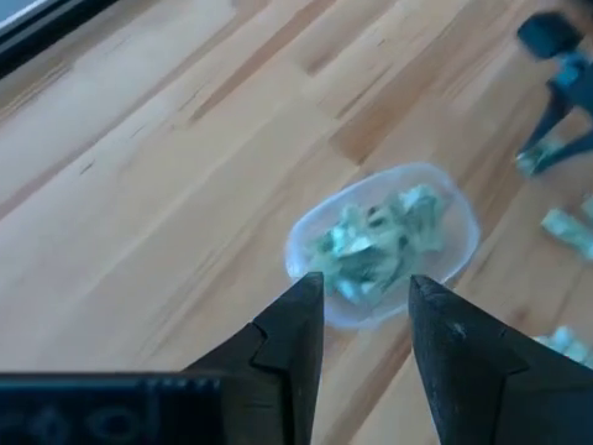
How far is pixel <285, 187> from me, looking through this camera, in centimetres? 35
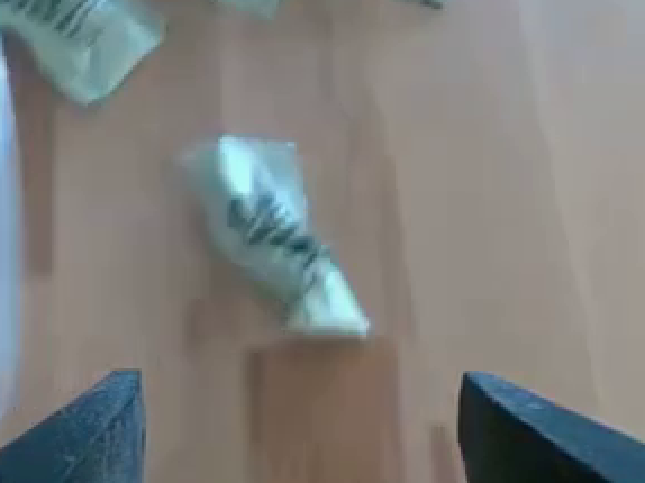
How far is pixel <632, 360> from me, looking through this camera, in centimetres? 20
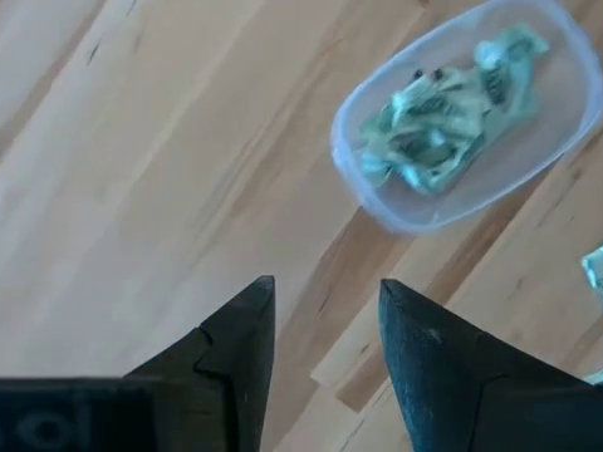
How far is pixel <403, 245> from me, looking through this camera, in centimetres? 28
